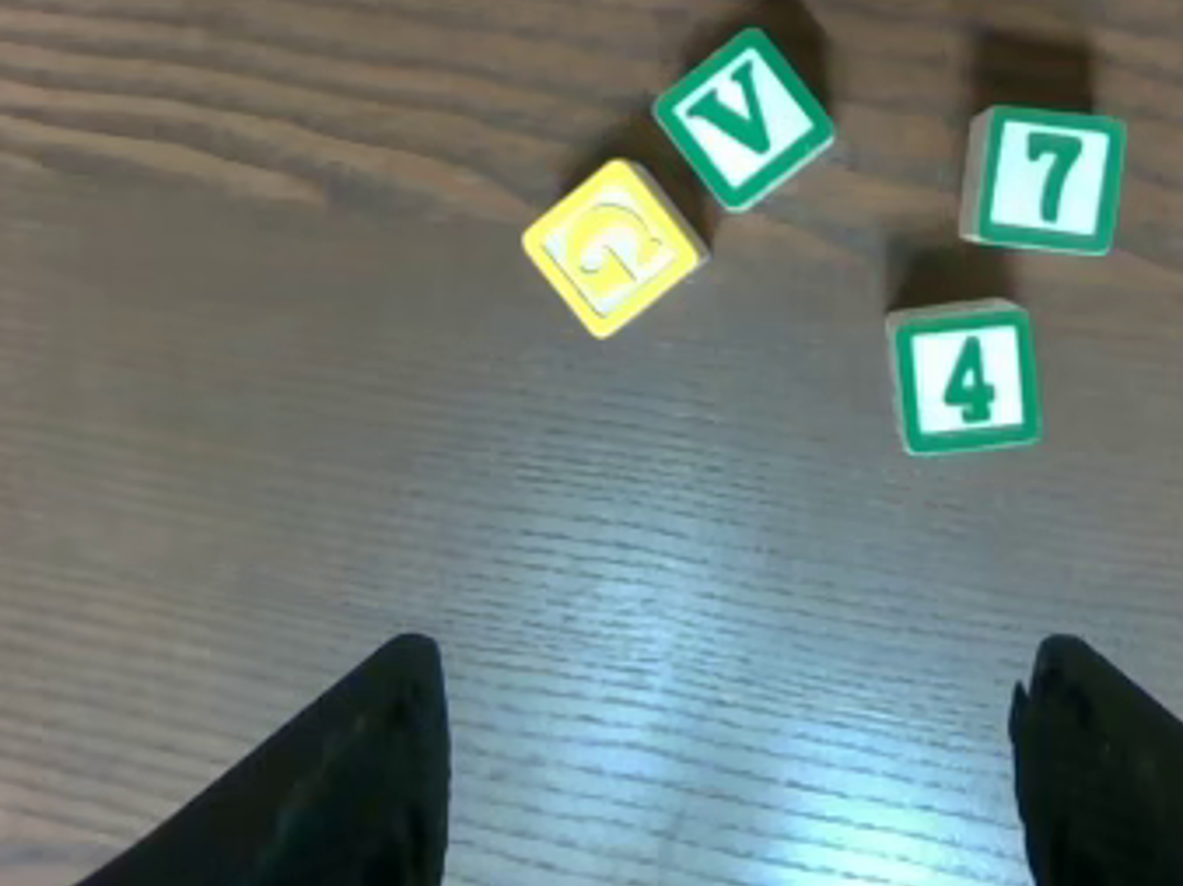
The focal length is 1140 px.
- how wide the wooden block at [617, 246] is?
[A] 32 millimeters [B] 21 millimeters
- A
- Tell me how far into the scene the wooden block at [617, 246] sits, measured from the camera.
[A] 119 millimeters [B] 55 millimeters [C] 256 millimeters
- C
